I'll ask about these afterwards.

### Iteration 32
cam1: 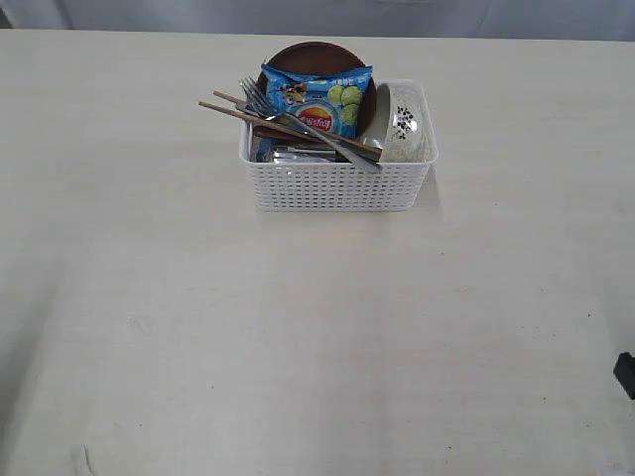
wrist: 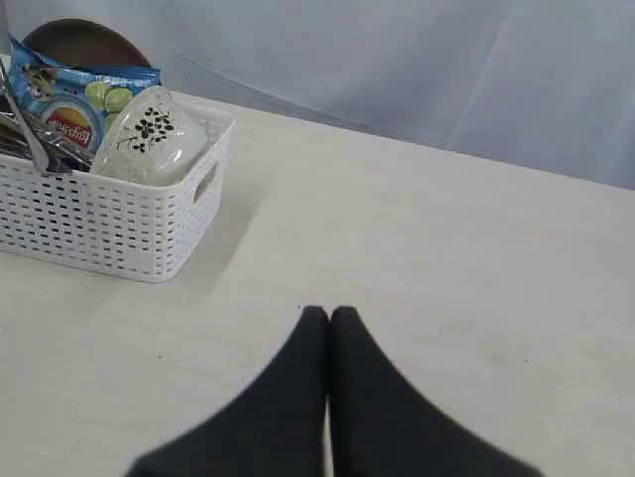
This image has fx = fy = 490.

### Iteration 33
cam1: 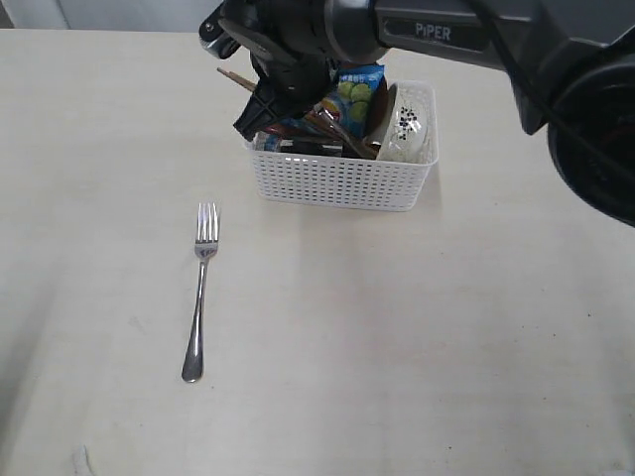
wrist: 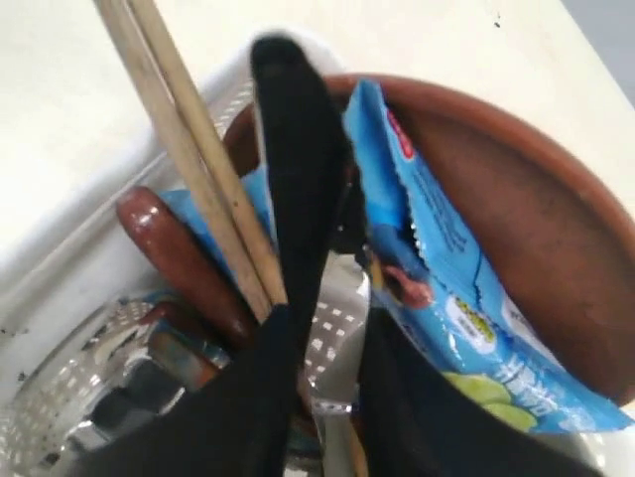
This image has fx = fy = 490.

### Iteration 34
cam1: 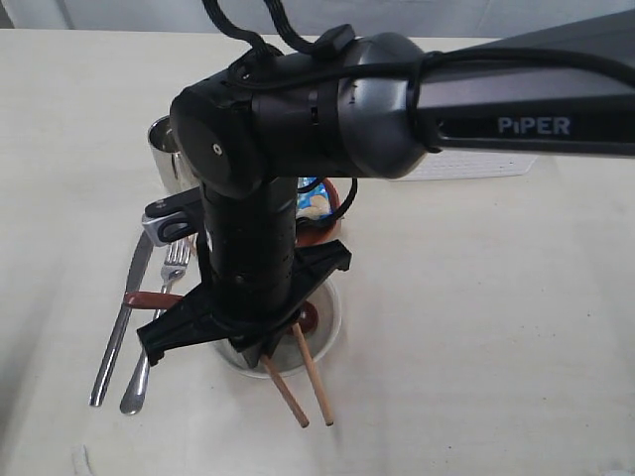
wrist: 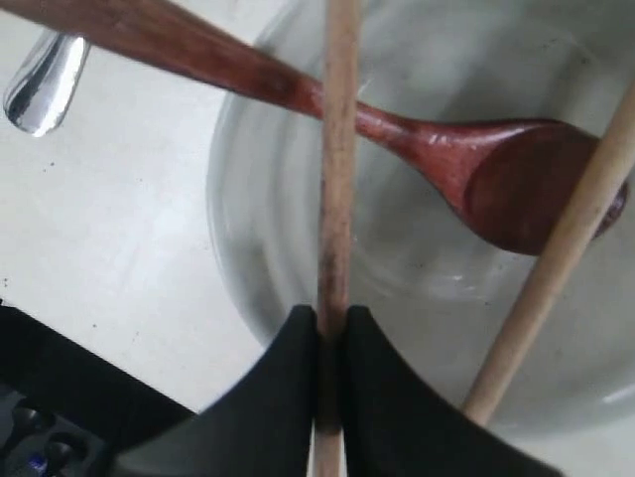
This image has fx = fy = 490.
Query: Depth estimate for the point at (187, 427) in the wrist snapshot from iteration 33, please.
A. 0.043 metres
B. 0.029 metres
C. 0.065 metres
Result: C. 0.065 metres
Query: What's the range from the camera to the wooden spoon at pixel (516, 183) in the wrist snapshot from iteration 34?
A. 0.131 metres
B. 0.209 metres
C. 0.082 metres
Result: A. 0.131 metres
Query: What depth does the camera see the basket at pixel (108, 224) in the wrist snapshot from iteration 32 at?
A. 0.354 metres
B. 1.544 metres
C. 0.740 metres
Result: A. 0.354 metres
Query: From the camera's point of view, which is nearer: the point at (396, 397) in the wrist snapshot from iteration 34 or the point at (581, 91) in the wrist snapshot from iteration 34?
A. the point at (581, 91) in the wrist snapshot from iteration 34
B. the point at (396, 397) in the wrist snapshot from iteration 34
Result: B. the point at (396, 397) in the wrist snapshot from iteration 34
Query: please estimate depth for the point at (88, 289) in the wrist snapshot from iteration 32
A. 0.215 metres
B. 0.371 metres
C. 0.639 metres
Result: B. 0.371 metres
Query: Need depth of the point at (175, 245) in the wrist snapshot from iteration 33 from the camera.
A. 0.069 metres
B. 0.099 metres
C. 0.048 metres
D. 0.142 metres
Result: D. 0.142 metres
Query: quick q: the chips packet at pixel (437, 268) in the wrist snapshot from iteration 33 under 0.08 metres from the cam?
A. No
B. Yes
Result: A. No
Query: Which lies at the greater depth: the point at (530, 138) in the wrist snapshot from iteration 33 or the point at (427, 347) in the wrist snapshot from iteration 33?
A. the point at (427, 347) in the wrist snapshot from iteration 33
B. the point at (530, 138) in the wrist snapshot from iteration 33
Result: A. the point at (427, 347) in the wrist snapshot from iteration 33
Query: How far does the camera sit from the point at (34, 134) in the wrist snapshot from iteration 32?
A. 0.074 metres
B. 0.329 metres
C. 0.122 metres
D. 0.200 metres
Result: B. 0.329 metres
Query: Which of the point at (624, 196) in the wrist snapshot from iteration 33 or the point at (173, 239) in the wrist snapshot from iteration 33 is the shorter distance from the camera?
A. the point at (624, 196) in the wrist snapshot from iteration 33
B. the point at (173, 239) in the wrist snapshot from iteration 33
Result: B. the point at (173, 239) in the wrist snapshot from iteration 33
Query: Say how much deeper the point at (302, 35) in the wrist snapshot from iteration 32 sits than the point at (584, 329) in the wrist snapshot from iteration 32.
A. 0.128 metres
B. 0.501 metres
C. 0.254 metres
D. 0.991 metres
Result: C. 0.254 metres
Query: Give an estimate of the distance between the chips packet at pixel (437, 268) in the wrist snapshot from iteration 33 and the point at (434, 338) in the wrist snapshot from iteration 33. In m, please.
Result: 0.019 metres
